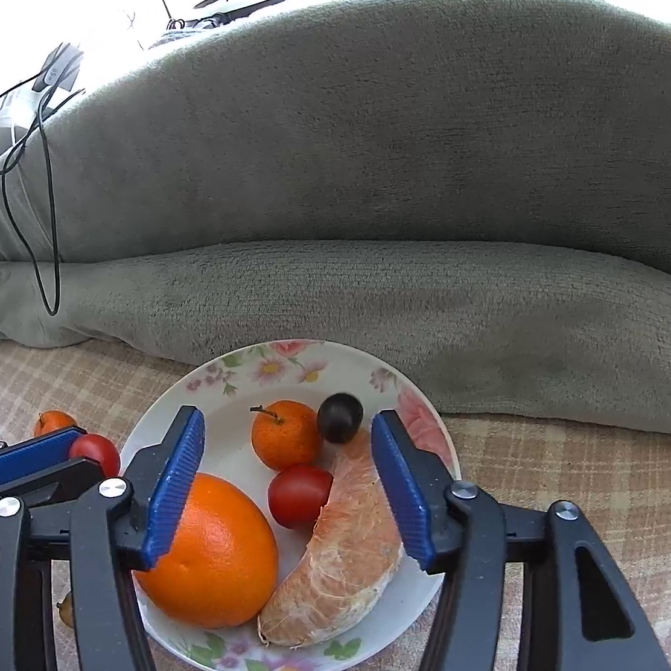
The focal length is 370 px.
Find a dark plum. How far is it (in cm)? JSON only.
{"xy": [341, 418], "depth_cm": 16.4}
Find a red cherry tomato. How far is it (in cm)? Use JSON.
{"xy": [95, 454], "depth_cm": 13.5}
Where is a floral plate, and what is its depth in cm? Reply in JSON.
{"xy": [409, 400], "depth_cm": 16.7}
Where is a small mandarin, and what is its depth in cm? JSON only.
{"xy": [285, 434], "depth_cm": 17.1}
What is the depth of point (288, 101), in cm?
14.7
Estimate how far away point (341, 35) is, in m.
0.116
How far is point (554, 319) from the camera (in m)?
0.138
